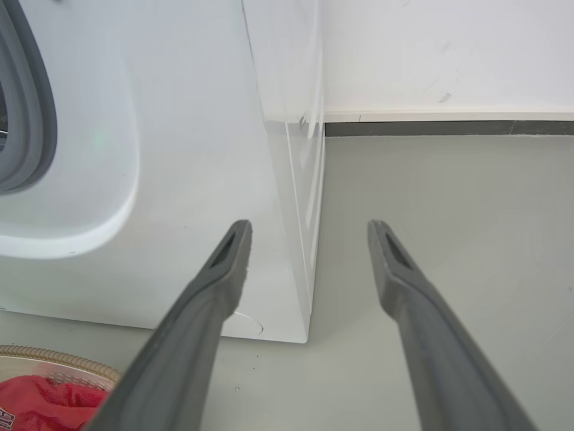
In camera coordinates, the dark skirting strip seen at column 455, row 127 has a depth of 742 millimetres.
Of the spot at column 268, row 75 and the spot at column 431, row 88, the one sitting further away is the spot at column 431, row 88.
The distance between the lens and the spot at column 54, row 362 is 340 millimetres.
